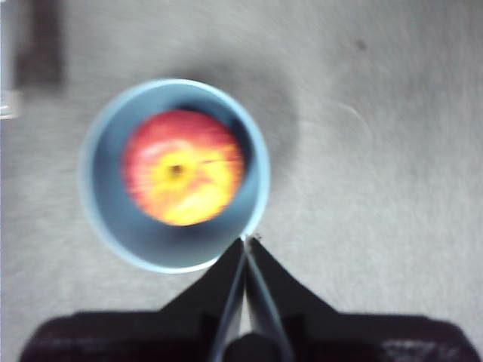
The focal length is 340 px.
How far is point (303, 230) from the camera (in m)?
0.26
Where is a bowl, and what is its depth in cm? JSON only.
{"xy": [155, 245], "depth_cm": 23.6}
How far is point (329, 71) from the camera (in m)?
0.25
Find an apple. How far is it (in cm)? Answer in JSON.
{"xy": [182, 167], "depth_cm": 20.7}
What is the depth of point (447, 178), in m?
0.24
